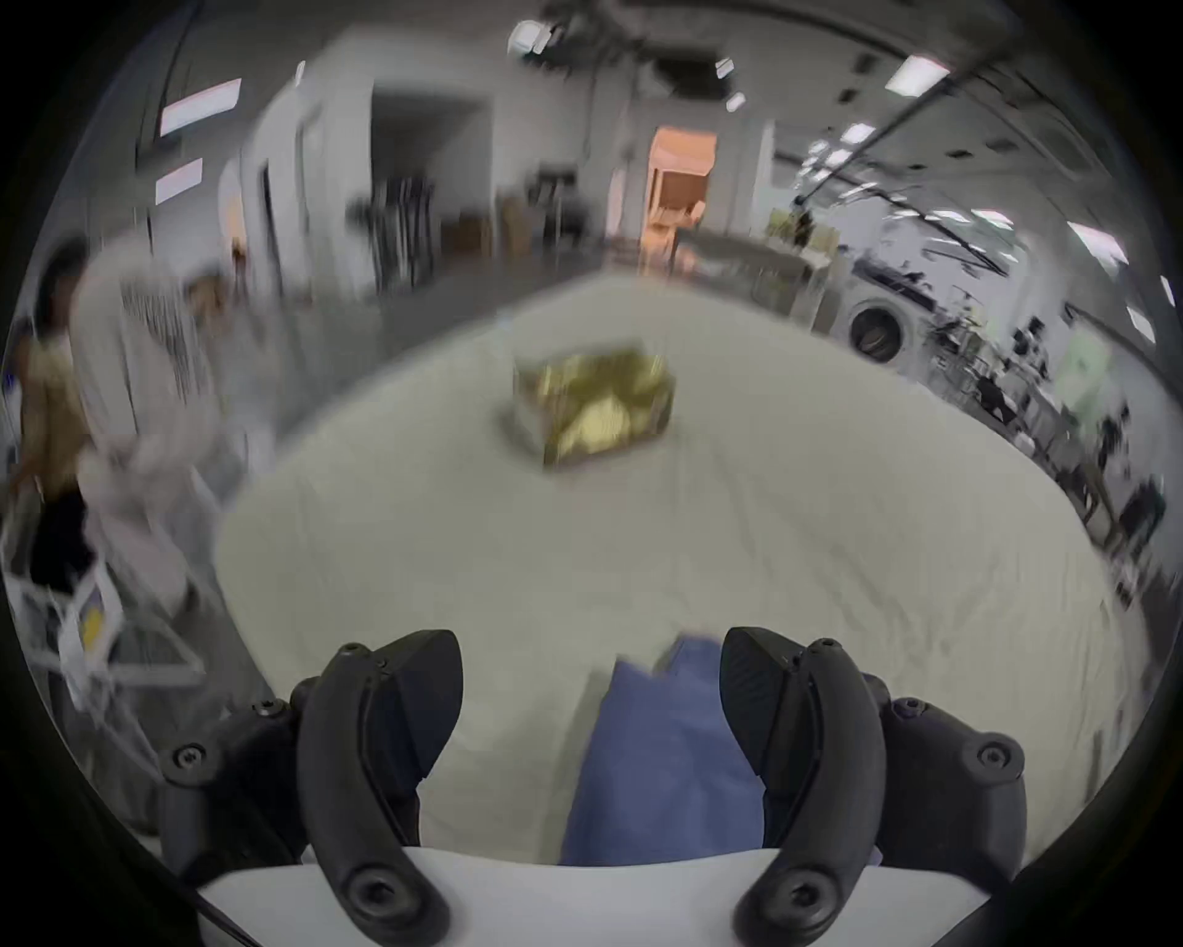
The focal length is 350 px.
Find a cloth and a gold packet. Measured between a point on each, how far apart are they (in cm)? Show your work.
Cloth: pixel (671, 761), depth ≈ 16.6 cm
Gold packet: pixel (585, 402), depth ≈ 33.9 cm
Difference across the image ≈ 25.6 cm
Depth difference = 33.9 - 16.6 = 17.3 cm
Straight-line distance = sqrt(difference across the image^2 + depth difference^2) = sqrt(25.6^2 + 17.3^2) = 30.9 cm
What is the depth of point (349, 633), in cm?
21.6
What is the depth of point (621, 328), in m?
0.636
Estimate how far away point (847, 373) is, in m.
0.591
